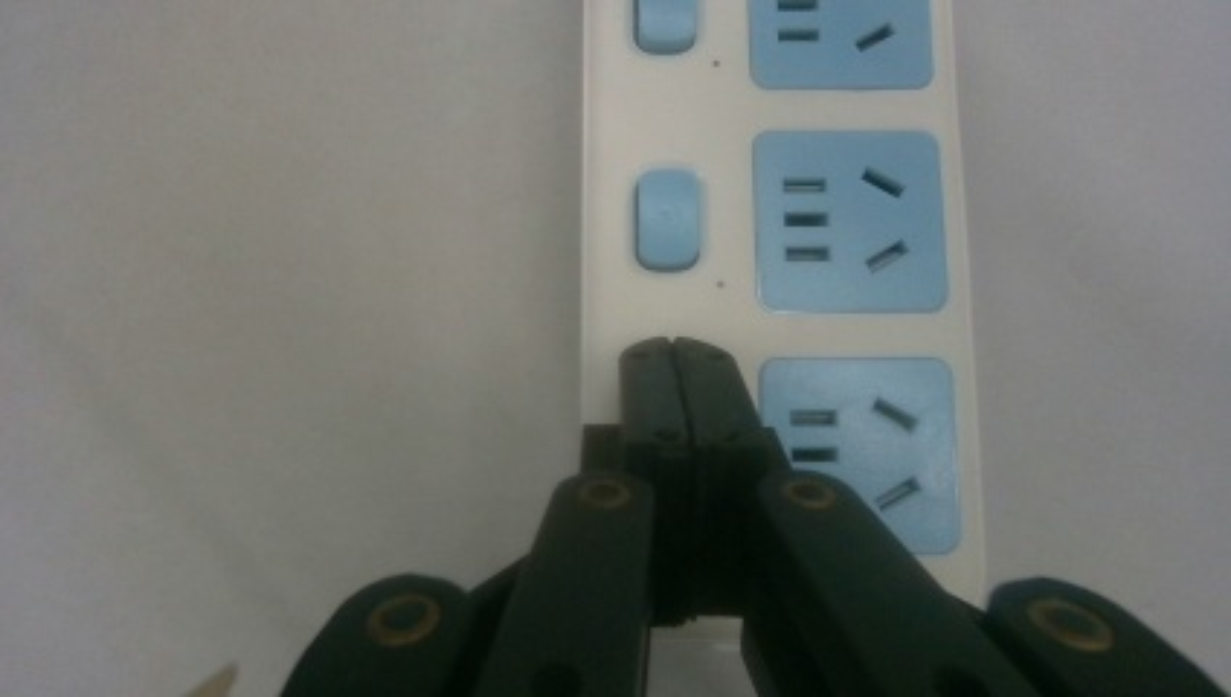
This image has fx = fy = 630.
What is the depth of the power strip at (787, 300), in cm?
11.3
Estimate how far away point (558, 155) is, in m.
0.147
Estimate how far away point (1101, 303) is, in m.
0.143
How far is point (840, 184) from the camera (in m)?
0.115
